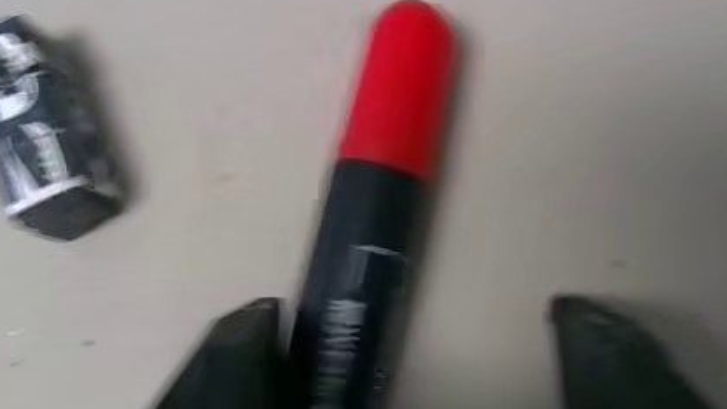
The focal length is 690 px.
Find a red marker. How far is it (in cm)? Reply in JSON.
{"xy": [348, 317], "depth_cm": 11.6}
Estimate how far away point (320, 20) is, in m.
0.137
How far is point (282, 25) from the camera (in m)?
0.138
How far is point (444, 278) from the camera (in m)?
0.125
